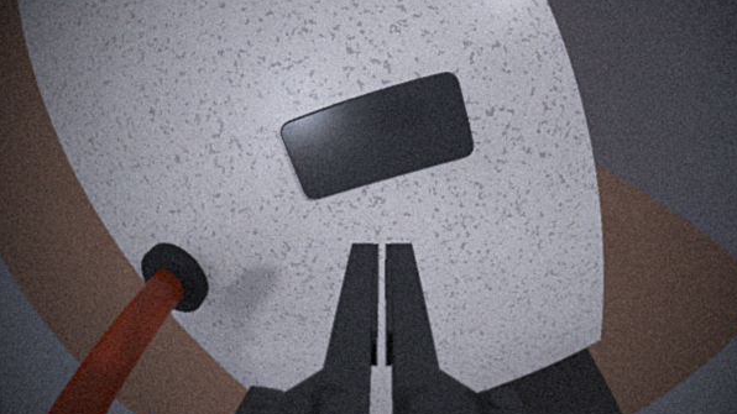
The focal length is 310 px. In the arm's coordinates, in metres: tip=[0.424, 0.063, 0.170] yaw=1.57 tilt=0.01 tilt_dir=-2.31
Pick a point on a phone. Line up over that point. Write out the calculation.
Phone: at (379, 135)
Where the gripper would land: (382, 156)
Gap right in the image ≈ -0.003 m
Gap up in the image ≈ 0.017 m
Image right, in the arm's axes = (cos(yaw), sin(yaw)) = (cos(1.57), sin(1.57)) = (0.001, 1.000)
Image up, in the arm's axes = (-sin(yaw), cos(yaw)) = (-1.000, 0.001)
Move = gap right * image right + gap up * image up = -0.003 * (0.001, 1.000) + 0.017 * (-1.000, 0.001) = (-0.017, -0.003) m
Target = tip + move = (0.424, 0.063) + (-0.017, -0.003) = (0.407, 0.060) m
Distance to move = sqrt((-0.017)^2 + (-0.003)^2) = 0.017 m
Lined up before moving (within 0.02 m)? 0.017 < 0.02, so yes
